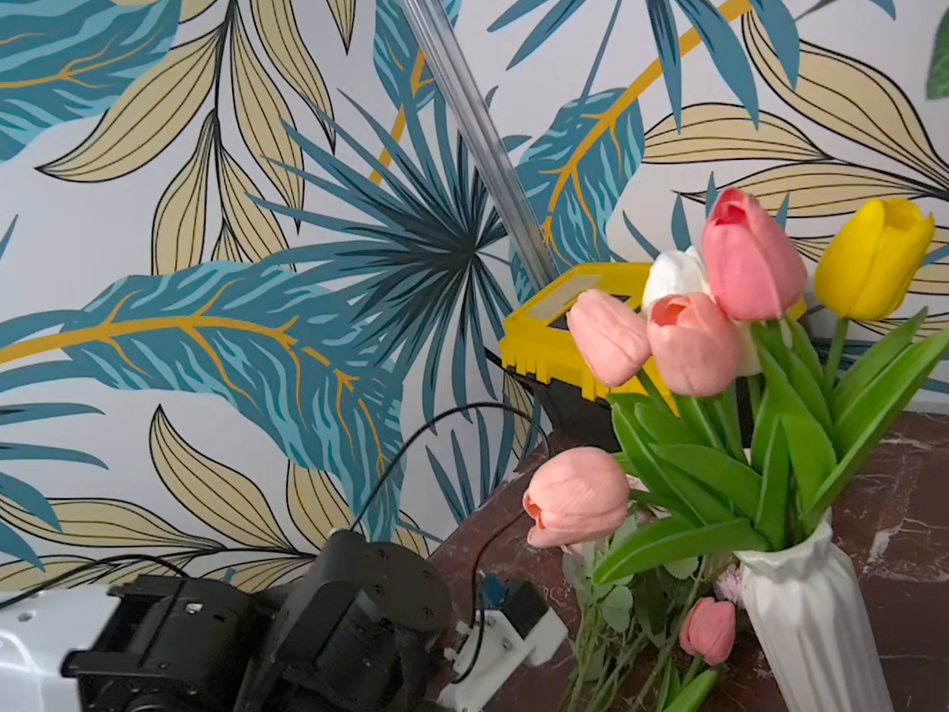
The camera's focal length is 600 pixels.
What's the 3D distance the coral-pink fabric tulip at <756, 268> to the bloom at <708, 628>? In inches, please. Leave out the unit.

11.8

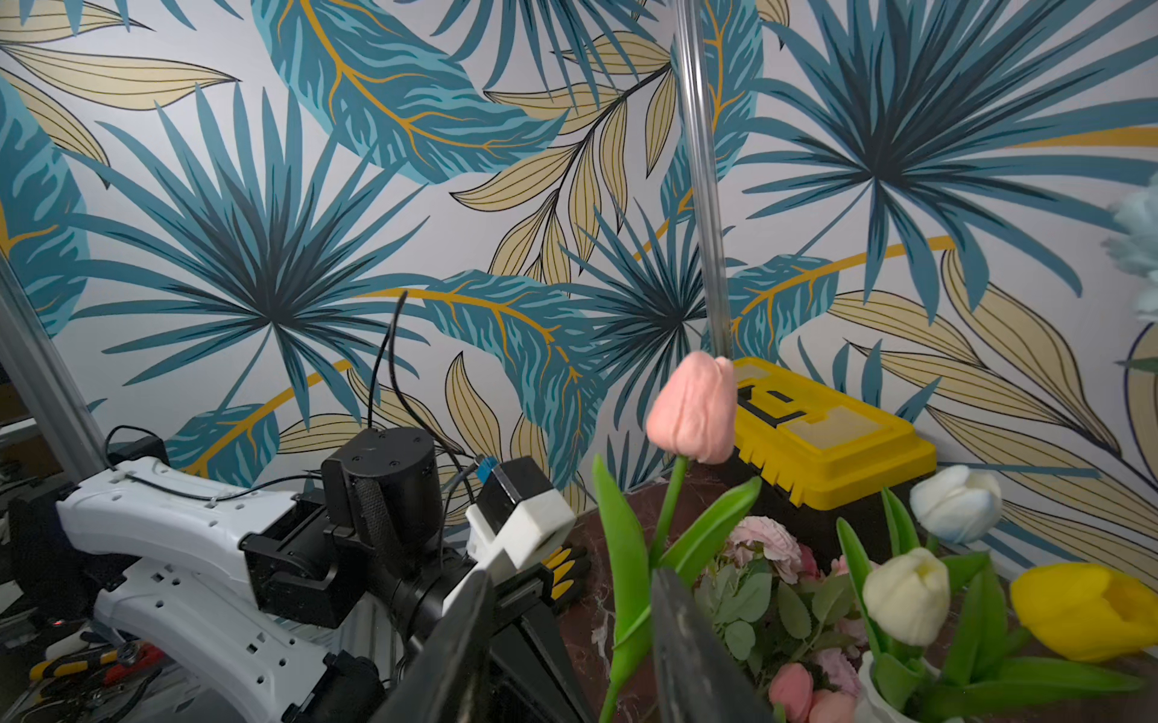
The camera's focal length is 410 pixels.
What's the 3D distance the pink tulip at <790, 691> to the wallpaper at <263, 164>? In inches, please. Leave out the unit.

32.7

